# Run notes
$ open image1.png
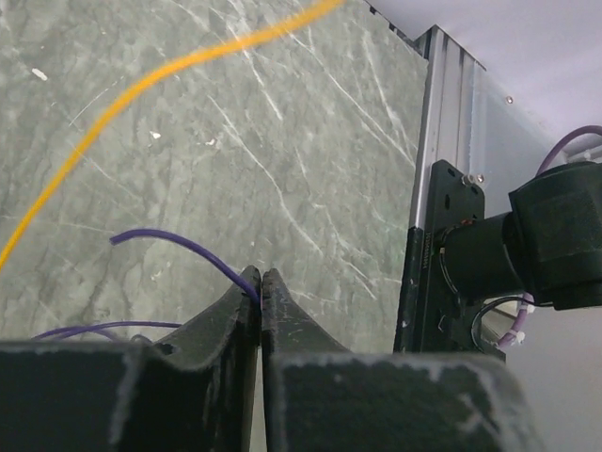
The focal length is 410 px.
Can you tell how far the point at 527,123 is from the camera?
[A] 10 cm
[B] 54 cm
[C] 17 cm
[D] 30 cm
[B] 54 cm
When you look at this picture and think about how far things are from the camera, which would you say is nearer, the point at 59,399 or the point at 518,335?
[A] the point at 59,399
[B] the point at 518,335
[A] the point at 59,399
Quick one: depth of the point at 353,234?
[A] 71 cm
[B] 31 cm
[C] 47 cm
[B] 31 cm
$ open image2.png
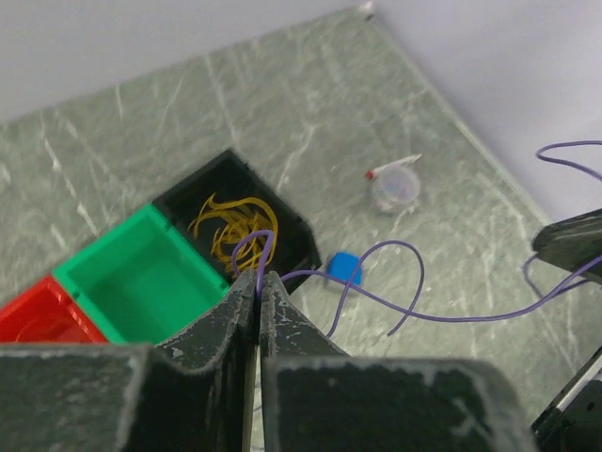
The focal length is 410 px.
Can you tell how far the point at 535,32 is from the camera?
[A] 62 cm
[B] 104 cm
[A] 62 cm
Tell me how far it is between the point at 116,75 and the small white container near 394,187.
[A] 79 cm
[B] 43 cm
[B] 43 cm
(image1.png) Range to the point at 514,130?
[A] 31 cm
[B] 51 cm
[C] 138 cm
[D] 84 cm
[B] 51 cm
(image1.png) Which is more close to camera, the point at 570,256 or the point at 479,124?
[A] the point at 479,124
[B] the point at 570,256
[B] the point at 570,256
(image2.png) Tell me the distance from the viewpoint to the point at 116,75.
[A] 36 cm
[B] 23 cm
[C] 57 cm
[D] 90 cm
[C] 57 cm
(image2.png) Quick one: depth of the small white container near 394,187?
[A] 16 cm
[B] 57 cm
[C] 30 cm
[B] 57 cm
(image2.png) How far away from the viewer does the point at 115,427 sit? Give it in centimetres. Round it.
3 cm
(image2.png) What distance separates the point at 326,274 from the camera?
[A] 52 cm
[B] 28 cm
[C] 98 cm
[A] 52 cm
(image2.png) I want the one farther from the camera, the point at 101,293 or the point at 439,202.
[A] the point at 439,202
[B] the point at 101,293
[A] the point at 439,202
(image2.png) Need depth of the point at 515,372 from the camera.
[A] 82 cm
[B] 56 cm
[B] 56 cm
